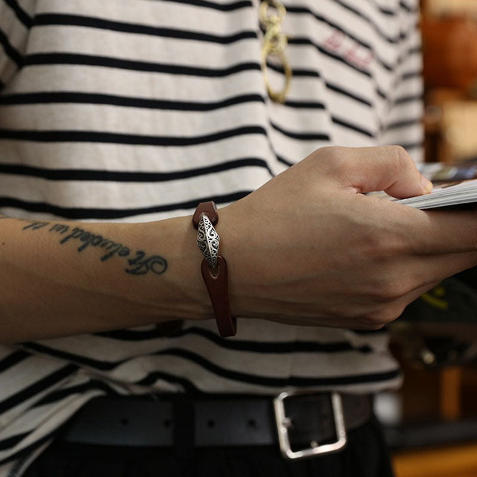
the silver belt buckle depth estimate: 23.5 in.
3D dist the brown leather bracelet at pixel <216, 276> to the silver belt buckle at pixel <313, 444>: 6.5 in.
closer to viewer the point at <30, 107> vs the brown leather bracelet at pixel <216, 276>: The brown leather bracelet at pixel <216, 276>.
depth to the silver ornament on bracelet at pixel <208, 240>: 19.3 in.
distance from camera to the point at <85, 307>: 20.6 in.
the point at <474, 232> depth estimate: 19.1 in.
